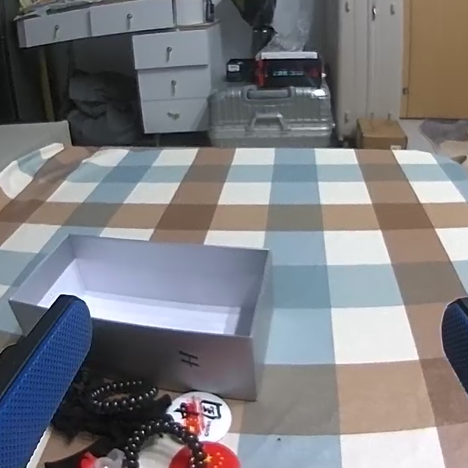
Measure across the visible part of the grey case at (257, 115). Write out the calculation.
Physical span ≈ 46.2 cm
Endpoints: (210, 115), (331, 115)
Span in pixels = 331 - 210 = 121 px
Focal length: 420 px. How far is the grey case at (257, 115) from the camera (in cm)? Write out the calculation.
Depth = focal length · physical span / span in pixels = 420 · 46.2 / 121 = 160.4 cm
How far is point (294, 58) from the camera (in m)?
1.508
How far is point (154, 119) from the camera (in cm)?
187.1
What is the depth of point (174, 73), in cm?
177.3
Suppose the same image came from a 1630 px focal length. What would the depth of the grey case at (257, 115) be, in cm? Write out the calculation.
Depth = focal length · physical span / span in pixels = 1630 · 46.2 / 121 = 622.4 cm
